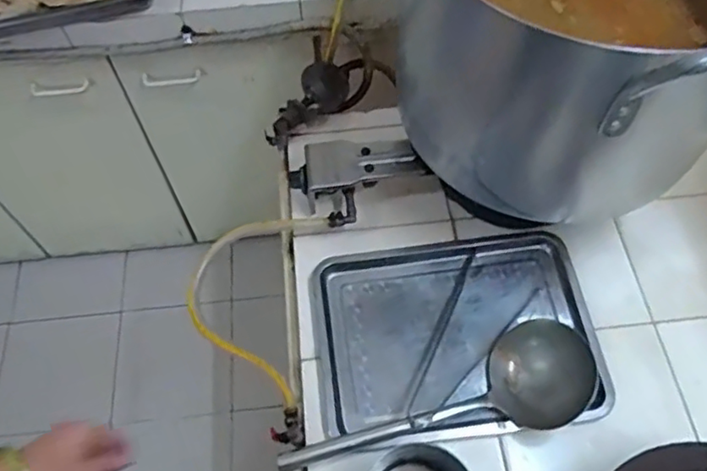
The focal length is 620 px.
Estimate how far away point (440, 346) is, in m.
0.84
